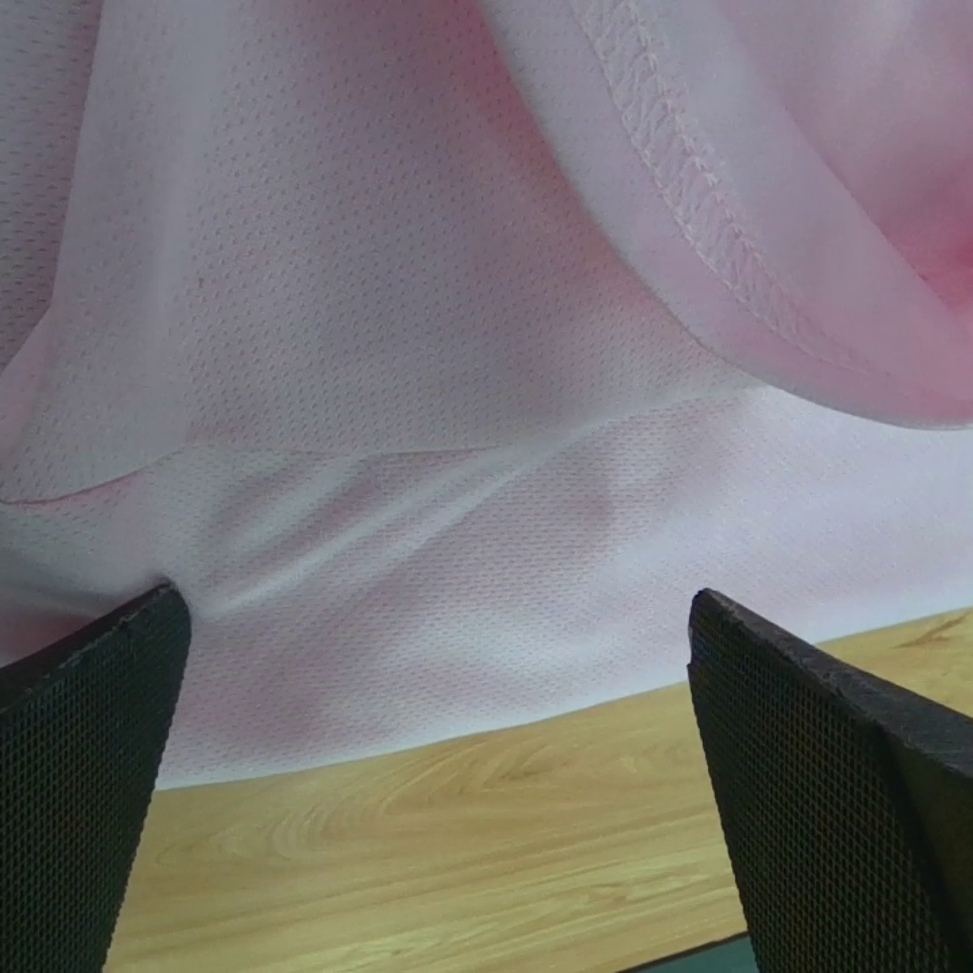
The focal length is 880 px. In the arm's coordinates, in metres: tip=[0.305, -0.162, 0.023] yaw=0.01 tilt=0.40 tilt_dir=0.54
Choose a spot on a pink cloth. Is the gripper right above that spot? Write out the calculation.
Pink cloth: pixel (429, 322)
Where the gripper would land: (411, 561)
Error right in the picture: about 0.002 m
Error up in the picture: about 0.048 m
Picture right, in the arm's axes = (cos(yaw), sin(yaw)) = (cos(0.01), sin(0.01)) = (1.000, 0.010)
Picture up, in the arm's axes = (-sin(yaw), cos(yaw)) = (-0.010, 1.000)
Move = error right * picture right + error up * picture up = 0.002 * (1.000, 0.010) + 0.048 * (-0.010, 1.000) = (0.002, 0.048) m
Target = tip + move = (0.305, -0.162) + (0.002, 0.048) = (0.307, -0.114) m
Length of the move = sqrt(0.002^2 + 0.048^2) = 0.048 m
Lined up (within 0.02 m)? 0.048 >= 0.02, so no
